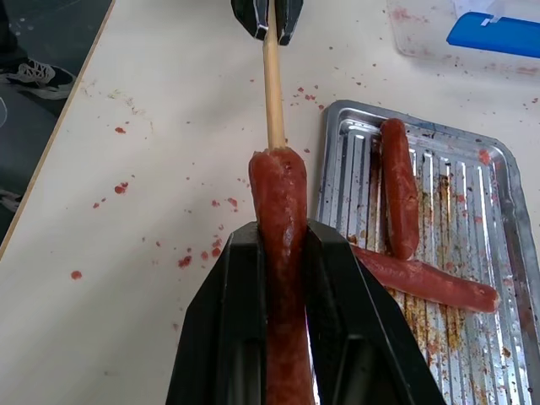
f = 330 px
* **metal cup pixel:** No metal cup in this image
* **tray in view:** True
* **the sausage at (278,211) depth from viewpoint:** 0.086 metres
